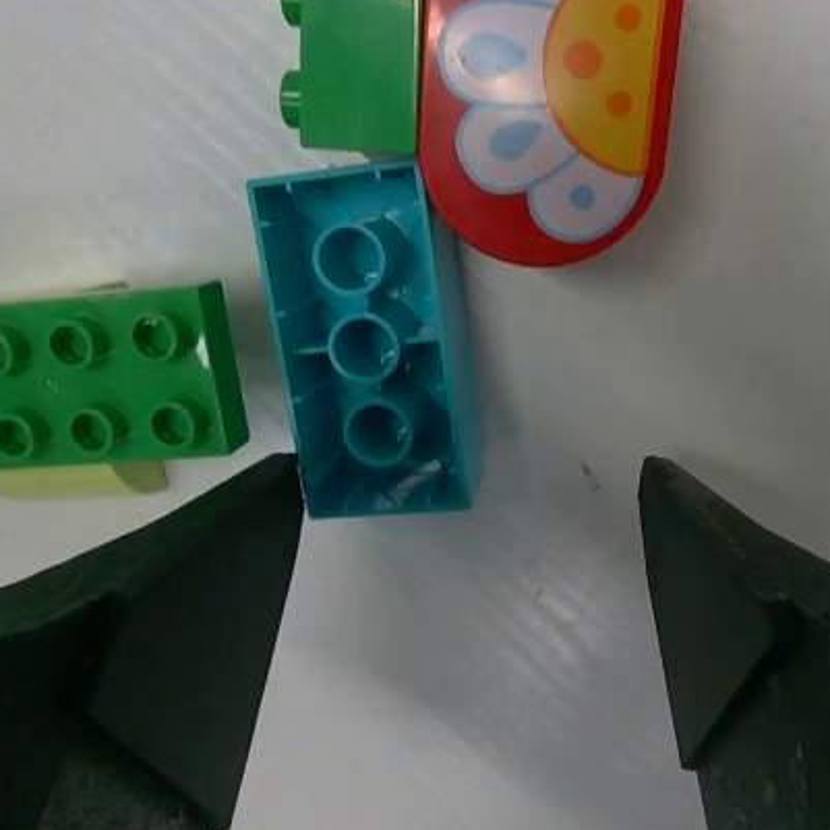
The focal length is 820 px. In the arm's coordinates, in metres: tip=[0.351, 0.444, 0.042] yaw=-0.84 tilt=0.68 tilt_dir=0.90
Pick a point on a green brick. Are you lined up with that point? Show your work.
Green brick: at (63, 383)
Where the gripper would land if lowered straight down: (466, 475)
Offset right in the image ~ -0.070 m
Offset up in the image ~ 0.017 m
Image right, in the arm's axes = (cos(yaw), sin(yaw)) = (cos(-0.84), sin(-0.84)) = (0.667, -0.745)
Image up, in the arm's axes = (-sin(yaw), cos(yaw)) = (0.745, 0.667)
Move = offset right * image right + offset up * image up = -0.070 * (0.667, -0.745) + 0.017 * (0.745, 0.667) = (-0.034, 0.063) m
Goal = tip + move = (0.351, 0.444) + (-0.034, 0.063) = (0.317, 0.507) m
Distance to move = sqrt((-0.034)**2 + 0.063**2) = 0.072 m
Lined up (within 0.02 m)? 0.072 >= 0.02, so no
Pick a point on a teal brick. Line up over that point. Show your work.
Teal brick: at (361, 342)
Where the gripper would land if lowered straight down: (466, 475)
Offset right in the image ~ -0.019 m
Offset up in the image ~ 0.024 m
Image right, in the arm's axes = (cos(yaw), sin(yaw)) = (cos(-0.84), sin(-0.84)) = (0.667, -0.745)
Image up, in the arm's axes = (-sin(yaw), cos(yaw)) = (0.745, 0.667)
Move = offset right * image right + offset up * image up = -0.019 * (0.667, -0.745) + 0.024 * (0.745, 0.667) = (0.005, 0.030) m
Goal = tip + move = (0.351, 0.444) + (0.005, 0.030) = (0.356, 0.474) m
Distance to move = sqrt(0.005**2 + 0.030**2) = 0.030 m
Already lined up (within 0.02 m)? 0.030 >= 0.02, so no
